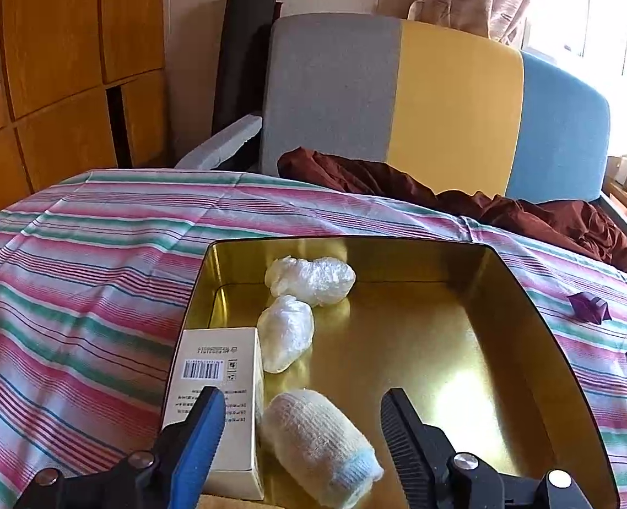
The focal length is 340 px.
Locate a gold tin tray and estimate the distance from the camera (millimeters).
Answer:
(541, 338), 226 millimeters

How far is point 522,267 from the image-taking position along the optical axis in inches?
15.03

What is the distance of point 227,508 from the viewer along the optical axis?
4.44 inches

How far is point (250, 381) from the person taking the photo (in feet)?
0.574

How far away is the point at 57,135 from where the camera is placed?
2.289ft

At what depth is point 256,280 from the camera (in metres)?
0.320

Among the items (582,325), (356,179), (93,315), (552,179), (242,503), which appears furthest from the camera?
(552,179)

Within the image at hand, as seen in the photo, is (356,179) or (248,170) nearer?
(356,179)

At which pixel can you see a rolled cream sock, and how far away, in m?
(320, 448), 0.141 m

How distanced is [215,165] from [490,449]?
70.4 centimetres

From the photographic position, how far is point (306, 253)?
31.0 centimetres

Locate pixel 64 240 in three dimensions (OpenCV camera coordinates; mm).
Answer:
(-356, -35, 392)

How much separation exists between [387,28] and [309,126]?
391 millimetres

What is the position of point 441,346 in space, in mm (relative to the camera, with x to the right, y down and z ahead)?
(111, 76, 270)

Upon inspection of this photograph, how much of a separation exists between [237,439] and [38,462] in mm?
173

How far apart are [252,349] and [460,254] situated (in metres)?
0.227

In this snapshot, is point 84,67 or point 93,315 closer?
point 93,315

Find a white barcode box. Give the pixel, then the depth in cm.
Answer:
(240, 409), 15.9 cm

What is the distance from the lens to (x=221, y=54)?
97.4 centimetres

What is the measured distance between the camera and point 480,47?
0.769 meters
